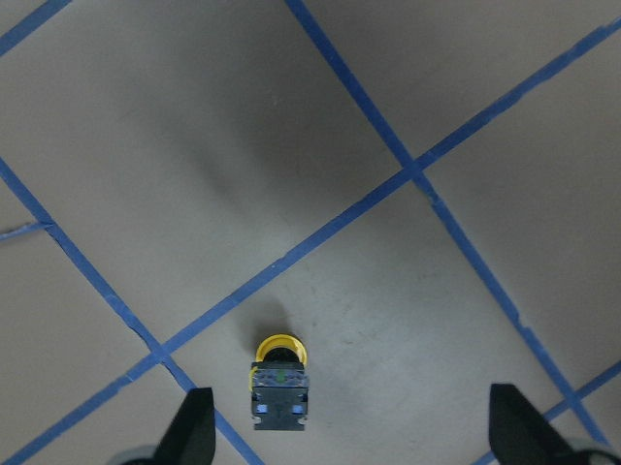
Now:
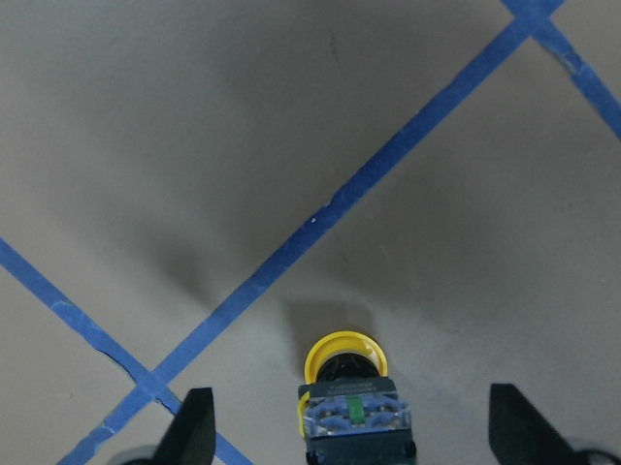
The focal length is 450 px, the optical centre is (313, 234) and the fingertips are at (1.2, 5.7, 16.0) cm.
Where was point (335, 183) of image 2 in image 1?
[289, 246]
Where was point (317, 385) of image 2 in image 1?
[262, 362]
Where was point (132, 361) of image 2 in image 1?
[150, 337]
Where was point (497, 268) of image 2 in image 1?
[378, 308]
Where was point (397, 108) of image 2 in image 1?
[330, 209]
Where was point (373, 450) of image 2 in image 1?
[286, 396]
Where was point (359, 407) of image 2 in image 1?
[283, 375]
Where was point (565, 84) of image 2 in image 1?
[427, 209]
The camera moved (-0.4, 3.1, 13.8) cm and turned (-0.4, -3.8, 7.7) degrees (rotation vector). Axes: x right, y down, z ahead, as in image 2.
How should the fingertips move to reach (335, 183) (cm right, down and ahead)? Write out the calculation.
In image 1: (289, 246)
Lens distortion: small
Without the rotation = (289, 246) rotated by (0.4, 3.8, -7.7) degrees = (320, 244)
Parallax in y = 244 − 183 = 61 px
Pixels from centre = 244 − 234 = 10 px
Depth = (focal length × move down − pixels from centre × move ahead) ÷ parallax = (450 × 3.1 − 10 × 13.8) ÷ 61 = (1395 − 138) ÷ 61 = 1257 ÷ 61 = 20.6 cm
Right of the camera = (x − centre x) × depth ÷ focal length = (335 − 313) × 20.6 ÷ 450 = 1.0 cm
Down from the camera = (y − centre y) × depth ÷ focal length = (183 − 234) × 20.6 ÷ 450 = -2.3 cm
Offset = (right, down, depth) − fingertips = (1.0, -2.3, 20.6) − (1.2, 5.7, 16.0) = (-0.2, -8.0, 4.6) cm
Between the fingers? no
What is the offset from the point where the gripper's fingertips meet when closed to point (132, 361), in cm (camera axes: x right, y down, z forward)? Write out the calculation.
In image 1: (150, 337)
Lens distortion: small
Without the rotation = (150, 337) rotated by (0.4, 3.8, -7.7) degrees = (198, 350)
Parallax in x = 198 − 132 = 66 px
Pixels from centre = 198 − 313 = -115 px
Depth = (focal length × move right − pixels from centre × move ahead) ÷ parallax = (450 × (-0.4) − (-115) × 13.8) ÷ 66 = (-180 − (-1587)) ÷ 66 = 1407 ÷ 66 = 21.3 cm
Right of the camera = (x − centre x) × depth ÷ focal length = (132 − 313) × 21.3 ÷ 450 = -8.6 cm
Down from the camera = (y − centre y) × depth ÷ focal length = (361 − 234) × 21.3 ÷ 450 = 6.0 cm
Offset = (right, down, depth) − fingertips = (-8.6, 6.0, 21.3) − (1.2, 5.7, 16.0) = (-9.8, 0.3, 5.3) cm
Between the fingers? no
